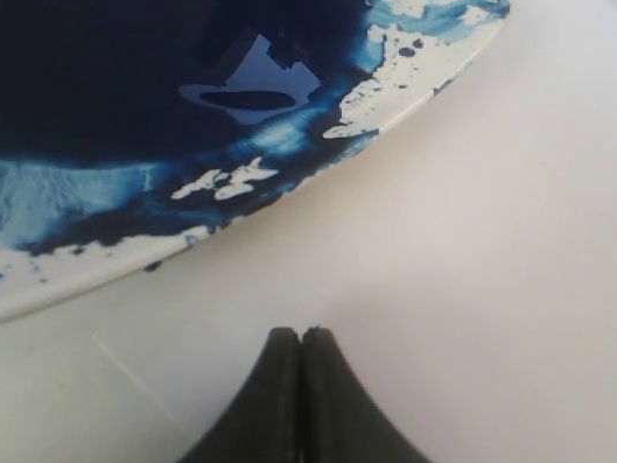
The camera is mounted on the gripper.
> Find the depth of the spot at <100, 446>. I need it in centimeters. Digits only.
10.6
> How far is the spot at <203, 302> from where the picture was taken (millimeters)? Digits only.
129
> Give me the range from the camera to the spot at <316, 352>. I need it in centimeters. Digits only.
10.3
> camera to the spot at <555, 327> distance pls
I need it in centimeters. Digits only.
17.5
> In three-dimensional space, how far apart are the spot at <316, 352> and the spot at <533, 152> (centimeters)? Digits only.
14.7
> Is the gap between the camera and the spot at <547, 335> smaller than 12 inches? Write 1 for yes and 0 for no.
1
